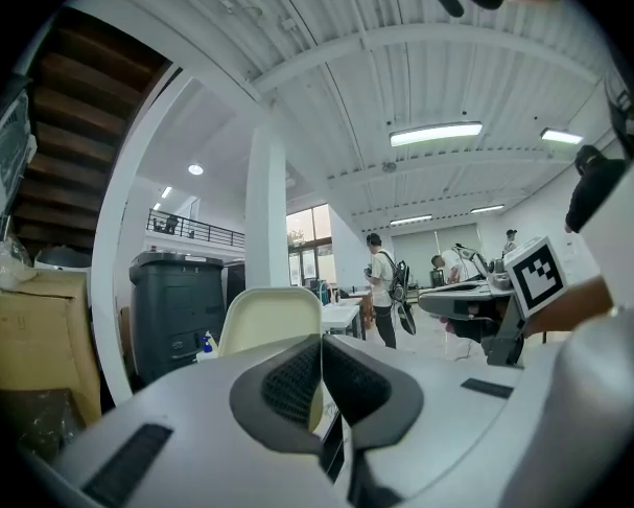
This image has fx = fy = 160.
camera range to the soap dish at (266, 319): 13 cm
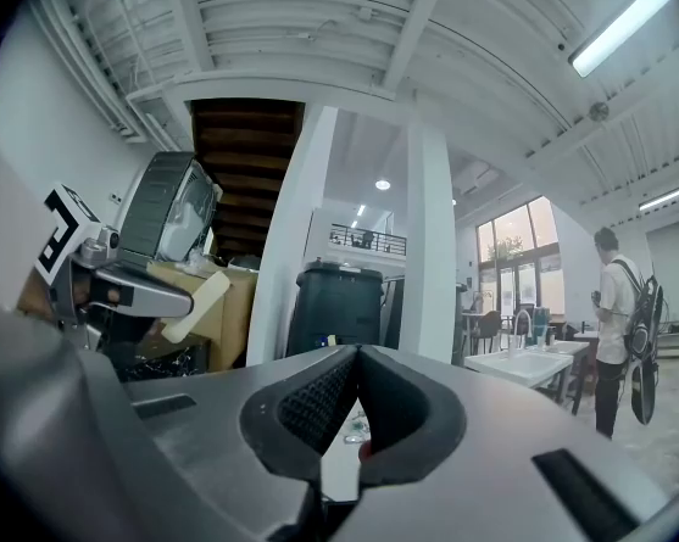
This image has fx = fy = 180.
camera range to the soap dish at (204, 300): 19 cm
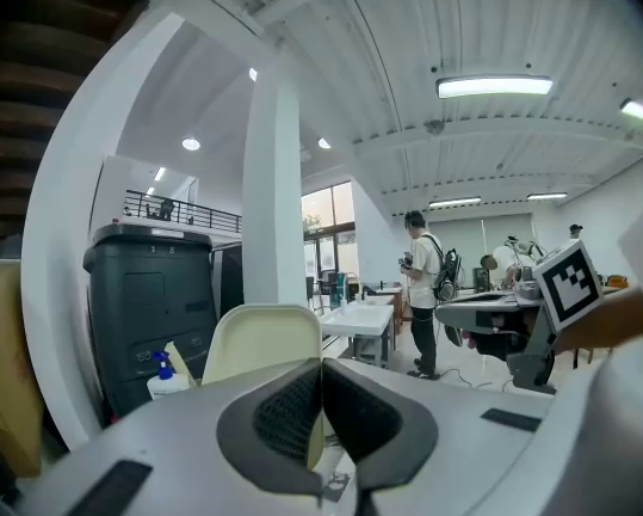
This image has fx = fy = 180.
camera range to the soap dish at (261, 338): 12 cm
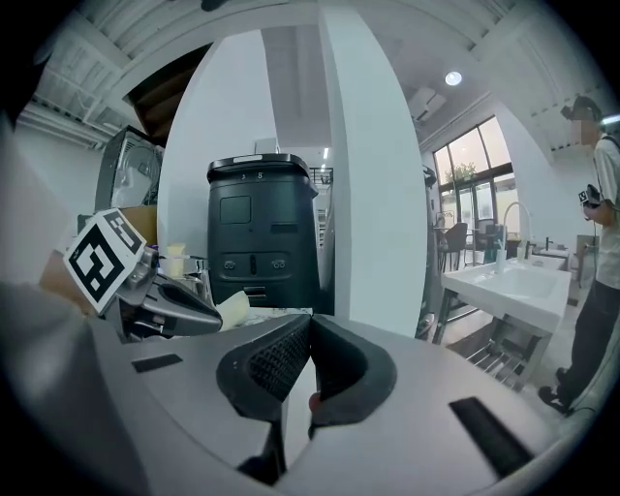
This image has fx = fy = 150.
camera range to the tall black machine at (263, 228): 62 cm
